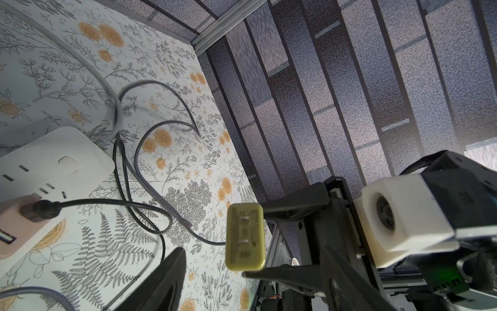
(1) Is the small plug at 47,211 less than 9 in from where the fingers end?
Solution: Yep.
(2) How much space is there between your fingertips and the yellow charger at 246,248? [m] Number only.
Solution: 0.022
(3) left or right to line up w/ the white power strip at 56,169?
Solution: left
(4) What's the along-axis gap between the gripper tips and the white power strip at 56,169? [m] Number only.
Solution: 0.101
